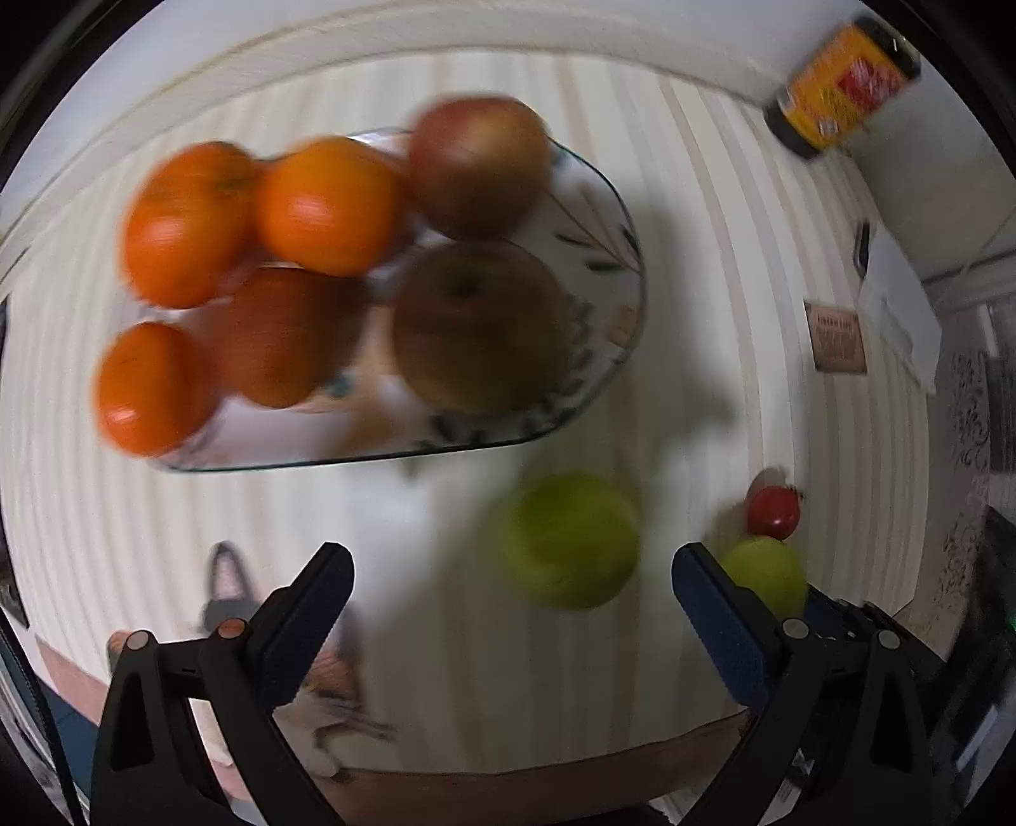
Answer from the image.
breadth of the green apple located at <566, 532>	5 cm
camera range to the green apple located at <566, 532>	12 cm
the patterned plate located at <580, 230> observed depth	16 cm
